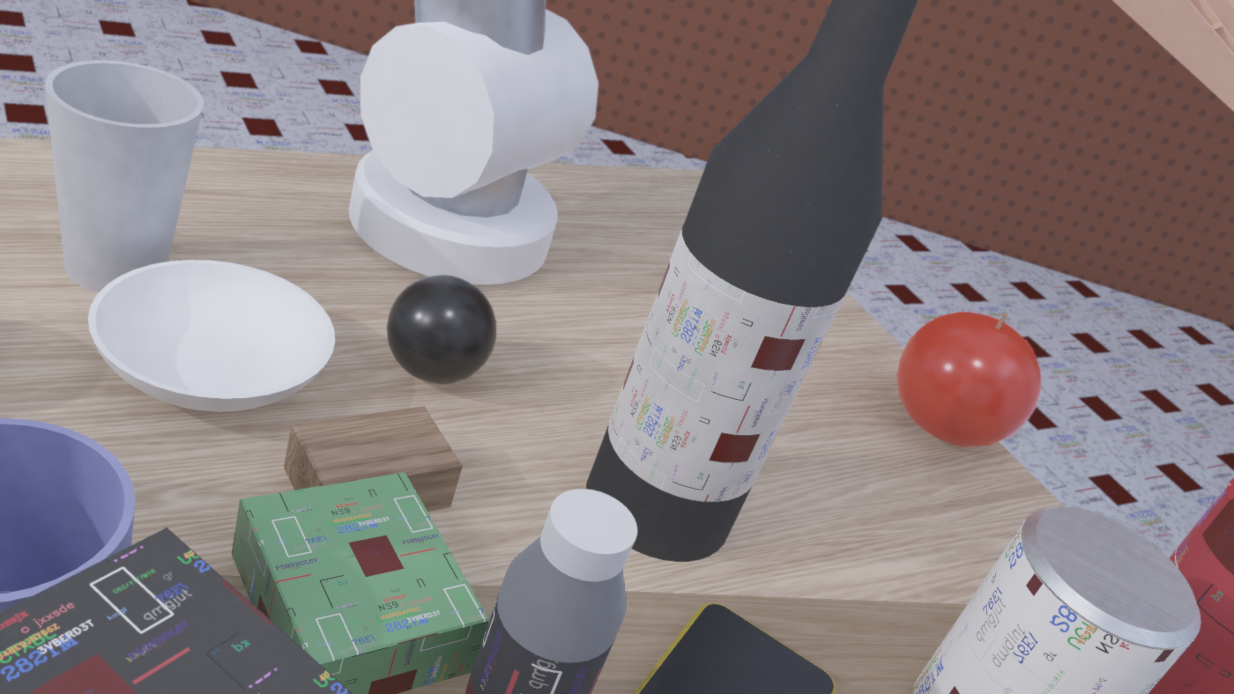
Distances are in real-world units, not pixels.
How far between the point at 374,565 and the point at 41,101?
194.0cm

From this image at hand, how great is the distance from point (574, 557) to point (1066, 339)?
7.805ft

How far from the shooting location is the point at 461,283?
0.573 m

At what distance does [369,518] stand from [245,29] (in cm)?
237.4

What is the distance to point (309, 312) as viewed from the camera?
57.1 centimetres

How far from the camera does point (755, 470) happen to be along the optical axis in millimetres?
520

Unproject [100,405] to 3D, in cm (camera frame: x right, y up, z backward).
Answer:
(-23.4, -2.6, -50.7)

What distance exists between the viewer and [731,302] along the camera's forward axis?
18.01 inches

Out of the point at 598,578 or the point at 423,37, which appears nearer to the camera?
the point at 598,578

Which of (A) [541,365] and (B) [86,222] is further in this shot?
(A) [541,365]

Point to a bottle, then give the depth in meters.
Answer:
[560, 601], 0.369 meters

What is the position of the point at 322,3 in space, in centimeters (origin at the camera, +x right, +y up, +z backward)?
(-67.9, 79.3, -258.4)

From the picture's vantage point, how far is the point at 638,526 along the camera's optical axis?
1.725 feet

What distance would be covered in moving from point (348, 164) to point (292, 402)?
262mm

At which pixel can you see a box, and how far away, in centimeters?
[360, 583], 42.4 centimeters

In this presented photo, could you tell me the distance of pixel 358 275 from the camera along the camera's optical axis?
65.3 centimetres

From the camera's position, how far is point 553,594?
1.212ft

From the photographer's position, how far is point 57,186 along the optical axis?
545 mm

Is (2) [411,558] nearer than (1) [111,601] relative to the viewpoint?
No
